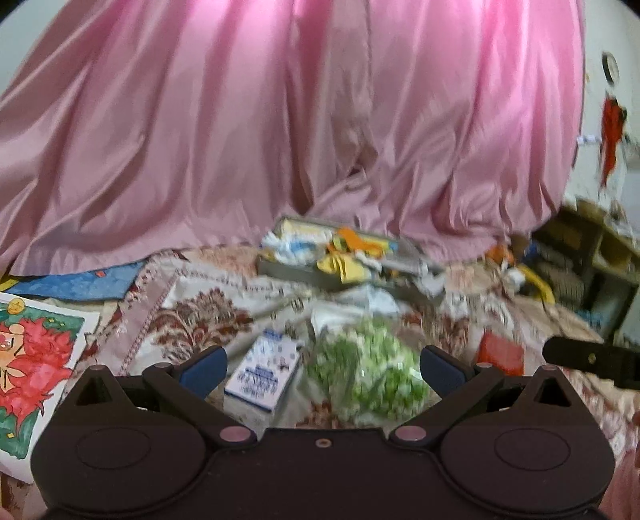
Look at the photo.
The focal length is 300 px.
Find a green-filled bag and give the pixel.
(x=368, y=372)
